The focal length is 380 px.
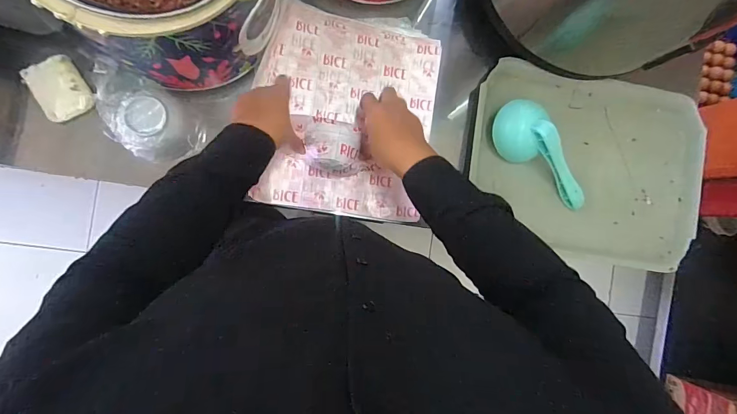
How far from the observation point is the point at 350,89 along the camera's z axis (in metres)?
0.57

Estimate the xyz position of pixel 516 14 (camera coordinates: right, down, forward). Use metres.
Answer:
(0.230, -0.300, 0.589)

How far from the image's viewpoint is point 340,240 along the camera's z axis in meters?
0.48

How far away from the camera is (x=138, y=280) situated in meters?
0.35

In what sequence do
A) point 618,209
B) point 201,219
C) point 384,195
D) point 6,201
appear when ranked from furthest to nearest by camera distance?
point 6,201, point 618,209, point 384,195, point 201,219

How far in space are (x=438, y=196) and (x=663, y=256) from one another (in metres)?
0.48

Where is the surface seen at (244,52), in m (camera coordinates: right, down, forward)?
(-0.157, -0.195, 0.480)

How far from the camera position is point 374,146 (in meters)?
0.51

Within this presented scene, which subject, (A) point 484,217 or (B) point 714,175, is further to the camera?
(B) point 714,175

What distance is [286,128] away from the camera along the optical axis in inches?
19.49

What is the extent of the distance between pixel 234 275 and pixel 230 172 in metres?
0.12

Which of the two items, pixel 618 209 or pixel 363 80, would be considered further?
pixel 618 209

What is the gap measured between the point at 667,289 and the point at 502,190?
1233 mm

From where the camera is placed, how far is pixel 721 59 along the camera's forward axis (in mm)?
1289

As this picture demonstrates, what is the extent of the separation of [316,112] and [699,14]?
1.721 feet

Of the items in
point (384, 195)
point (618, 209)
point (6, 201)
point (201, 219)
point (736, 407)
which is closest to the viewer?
point (201, 219)

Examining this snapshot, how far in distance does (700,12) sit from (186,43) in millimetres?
629

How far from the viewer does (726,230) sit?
1.33m

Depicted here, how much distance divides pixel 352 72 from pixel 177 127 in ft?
0.85

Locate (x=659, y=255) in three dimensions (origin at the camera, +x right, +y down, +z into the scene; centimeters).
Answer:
(49.9, 8.3, 64.8)

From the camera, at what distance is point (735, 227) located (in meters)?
1.32

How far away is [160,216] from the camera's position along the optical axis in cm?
38.0

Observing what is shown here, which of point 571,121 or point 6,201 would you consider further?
point 6,201
